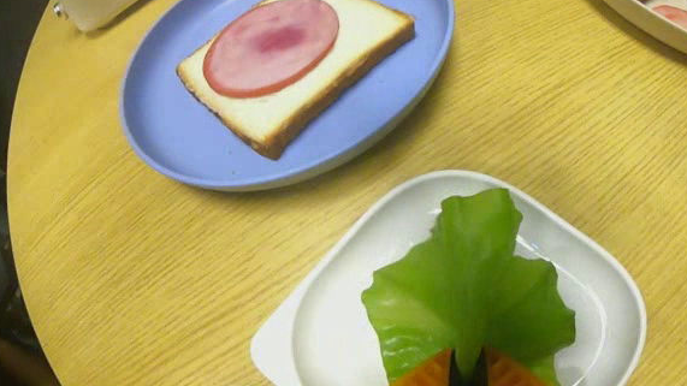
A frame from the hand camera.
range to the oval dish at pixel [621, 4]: 0.187 metres
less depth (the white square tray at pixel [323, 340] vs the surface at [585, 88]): the white square tray at pixel [323, 340]
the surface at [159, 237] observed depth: 0.207 metres
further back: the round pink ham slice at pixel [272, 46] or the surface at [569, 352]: the round pink ham slice at pixel [272, 46]
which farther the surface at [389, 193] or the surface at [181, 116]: the surface at [181, 116]
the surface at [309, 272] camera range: 0.183 metres
